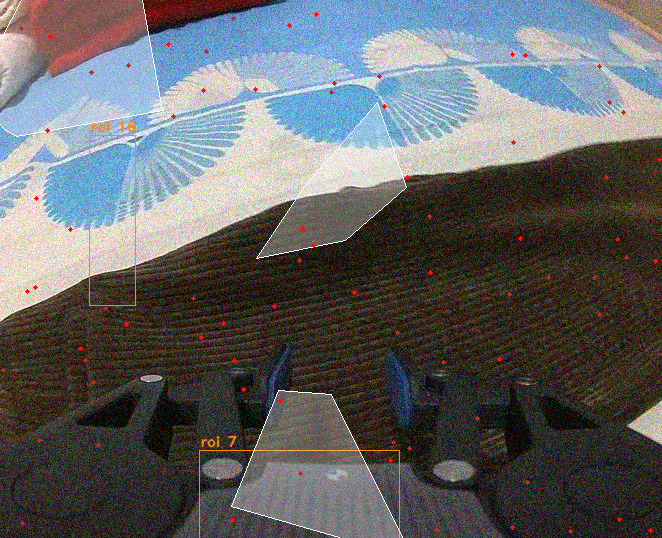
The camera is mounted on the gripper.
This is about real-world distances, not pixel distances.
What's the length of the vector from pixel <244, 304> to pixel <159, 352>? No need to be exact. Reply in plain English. roughly 65 mm
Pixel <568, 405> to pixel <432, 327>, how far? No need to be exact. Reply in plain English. Approximately 158 mm.
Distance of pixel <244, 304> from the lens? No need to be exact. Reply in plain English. Close to 252 mm.
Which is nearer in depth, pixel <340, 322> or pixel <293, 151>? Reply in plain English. It looks like pixel <340, 322> is nearer.
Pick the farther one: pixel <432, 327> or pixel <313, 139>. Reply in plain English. Pixel <313, 139> is more distant.
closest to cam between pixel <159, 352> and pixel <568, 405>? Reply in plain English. Pixel <568, 405> is the nearer one.
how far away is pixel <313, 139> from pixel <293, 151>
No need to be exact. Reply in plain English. Best guess: 26 mm.
